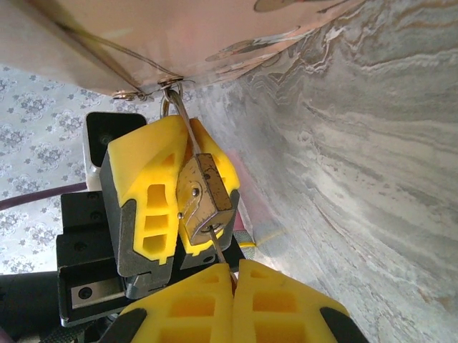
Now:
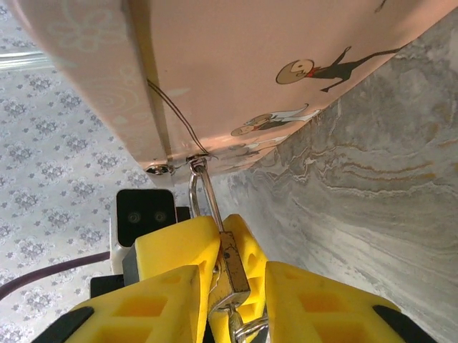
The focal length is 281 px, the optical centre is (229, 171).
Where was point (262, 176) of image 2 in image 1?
[262, 83]
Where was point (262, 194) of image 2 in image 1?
[262, 106]
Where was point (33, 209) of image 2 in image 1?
[20, 146]
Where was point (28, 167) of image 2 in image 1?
[5, 101]
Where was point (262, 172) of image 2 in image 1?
[262, 76]
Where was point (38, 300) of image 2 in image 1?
[43, 235]
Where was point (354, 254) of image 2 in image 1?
[400, 166]
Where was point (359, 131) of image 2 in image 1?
out of view
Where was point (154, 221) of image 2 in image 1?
hidden
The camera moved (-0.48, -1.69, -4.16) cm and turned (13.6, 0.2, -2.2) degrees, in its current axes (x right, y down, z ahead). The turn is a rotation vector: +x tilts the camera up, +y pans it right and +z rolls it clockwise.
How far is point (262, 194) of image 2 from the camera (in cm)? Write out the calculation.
Same point in image 1: (262, 106)
Lens distortion: small
With the camera's turn undone = (262, 106) rotated by (-13.6, -0.2, 2.2) degrees = (261, 175)
Shift in y = 175 - 194 = -19 px
Pixels from centre = 175 - 171 = 4 px
Depth = (focal length * move down - pixels from centre * move ahead) / shift = (281 * (-1.69) - 4 * (-4.16)) / (-19) = (-474.89 - (-16.64)) / (-19) = -458.25 / (-19) = 24.1 cm
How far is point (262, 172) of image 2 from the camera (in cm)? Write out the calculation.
Same point in image 1: (262, 76)
Lens distortion: small
With the camera's turn undone = (262, 76) rotated by (-13.6, -0.2, 2.2) degrees = (262, 147)
Shift in y = 147 - 172 = -25 px
Pixels from centre = 147 - 171 = -24 px
Depth = (focal length * move down - pixels from centre * move ahead) / shift = (281 * (-1.69) - (-24) * (-4.16)) / (-25) = (-474.89 - 99.84) / (-25) = -574.73 / (-25) = 23.0 cm
